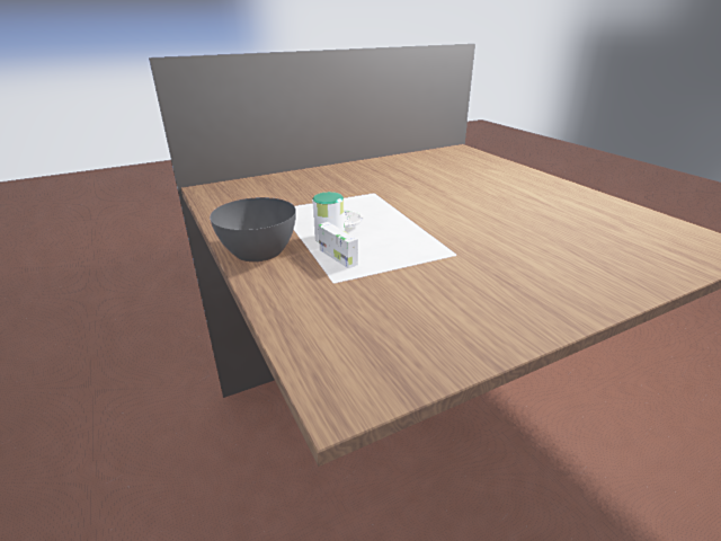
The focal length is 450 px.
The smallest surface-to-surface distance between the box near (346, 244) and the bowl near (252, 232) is 5.1cm.
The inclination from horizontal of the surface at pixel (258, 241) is 74°.
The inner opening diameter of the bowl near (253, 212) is 18.7cm.
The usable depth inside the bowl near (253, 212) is 9.2cm.
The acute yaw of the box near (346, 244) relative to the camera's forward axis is 38°.
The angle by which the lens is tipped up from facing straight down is 60°.
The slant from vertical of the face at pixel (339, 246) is 1°.
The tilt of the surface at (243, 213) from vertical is 17°.
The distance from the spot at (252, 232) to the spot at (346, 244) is 19.5cm.
